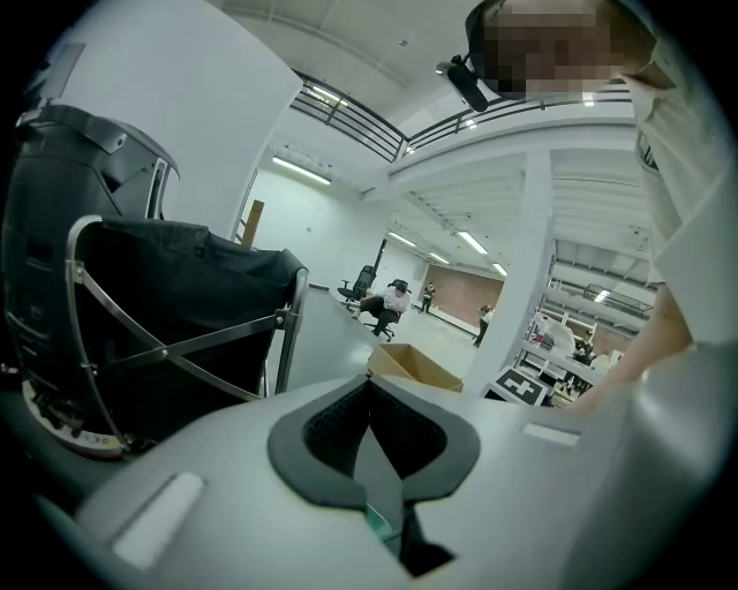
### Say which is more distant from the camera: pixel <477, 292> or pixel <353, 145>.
Pixel <477, 292>

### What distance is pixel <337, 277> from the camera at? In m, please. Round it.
4.2 m

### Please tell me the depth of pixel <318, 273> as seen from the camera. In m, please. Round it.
3.9 m

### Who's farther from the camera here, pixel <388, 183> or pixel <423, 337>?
Pixel <423, 337>

